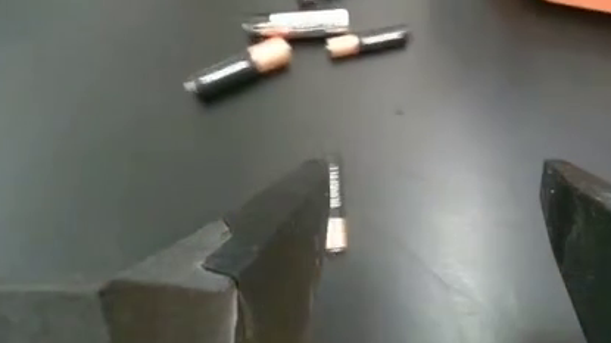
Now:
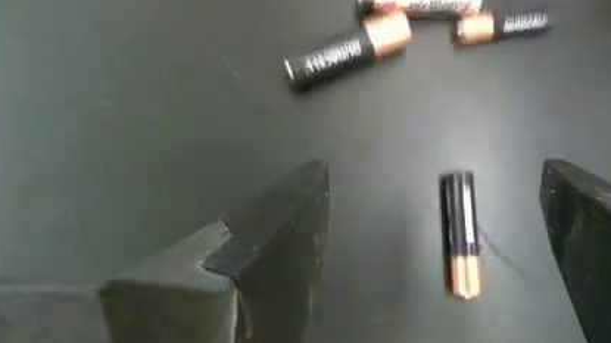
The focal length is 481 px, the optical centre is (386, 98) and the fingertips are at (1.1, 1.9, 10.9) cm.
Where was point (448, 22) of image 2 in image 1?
[321, 40]
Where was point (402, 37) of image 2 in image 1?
[281, 54]
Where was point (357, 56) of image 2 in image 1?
[245, 72]
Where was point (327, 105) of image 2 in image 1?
[225, 112]
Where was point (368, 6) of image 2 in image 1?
[256, 32]
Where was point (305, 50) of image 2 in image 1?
[203, 70]
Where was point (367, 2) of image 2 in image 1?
[253, 28]
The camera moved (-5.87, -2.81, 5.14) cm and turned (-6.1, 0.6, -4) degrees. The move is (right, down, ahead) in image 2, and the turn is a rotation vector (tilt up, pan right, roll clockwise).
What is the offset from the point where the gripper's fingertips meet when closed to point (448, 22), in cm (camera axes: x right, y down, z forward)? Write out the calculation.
Match in image 1: (321, 40)
Lens distortion: small
Corrected for the turn = (321, 40) rotated by (6.1, -0.6, 4) degrees = (321, -18)
Shift in x = 321 - 448 = -127 px
Pixels from centre = 321 - 386 = -65 px
Depth = (focal length * move right - pixels from centre * move ahead) / shift = (481 * (-5.87) - (-65) * 5.14) / (-127) = (-2823.47 - (-334.1)) / (-127) = -2489.37 / (-127) = 19.6 cm
Right of the camera = (x - centre x) * depth / focal length = (448 - 386) * 19.6 / 481 = 2.5 cm
Down from the camera = (y - centre y) * depth / focal length = (22 - 98) * 19.6 / 481 = -3.1 cm
From the fingertips = (right, down, depth) - fingertips = (2.5, -3.1, 19.6) - (1.1, 1.9, 10.9) = (1.4, -5.0, 8.7) cm
Would closing now pinch that exact spot? no
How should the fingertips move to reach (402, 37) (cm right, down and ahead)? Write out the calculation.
Match in image 1: (281, 54)
Lens distortion: small
Corrected for the turn = (281, 54) rotated by (6.1, -0.6, 4) degrees = (279, -6)
Shift in x = 279 - 402 = -123 px
Pixels from centre = 279 - 386 = -107 px
Depth = (focal length * move right - pixels from centre * move ahead) / shift = (481 * (-5.87) - (-107) * 5.14) / (-123) = (-2823.47 - (-549.98)) / (-123) = -2273.49 / (-123) = 18.5 cm
Right of the camera = (x - centre x) * depth / focal length = (402 - 386) * 18.5 / 481 = 0.6 cm
Down from the camera = (y - centre y) * depth / focal length = (37 - 98) * 18.5 / 481 = -2.3 cm
From the fingertips = (right, down, depth) - fingertips = (0.6, -2.3, 18.5) - (1.1, 1.9, 10.9) = (-0.5, -4.2, 7.6) cm
Would closing now pinch that exact spot? no
